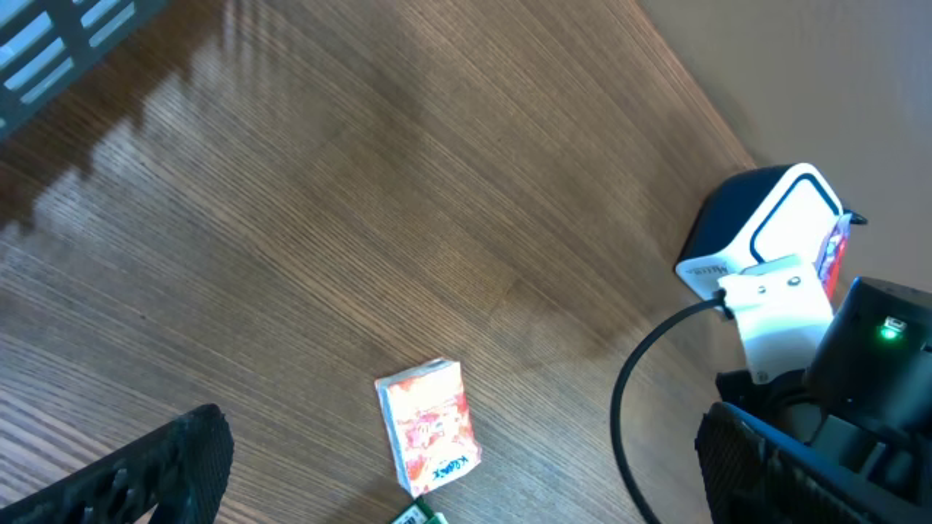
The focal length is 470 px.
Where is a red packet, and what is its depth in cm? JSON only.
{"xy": [423, 395], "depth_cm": 29.3}
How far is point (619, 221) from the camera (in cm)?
41.3
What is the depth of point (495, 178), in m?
0.358
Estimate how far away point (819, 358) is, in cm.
22.6
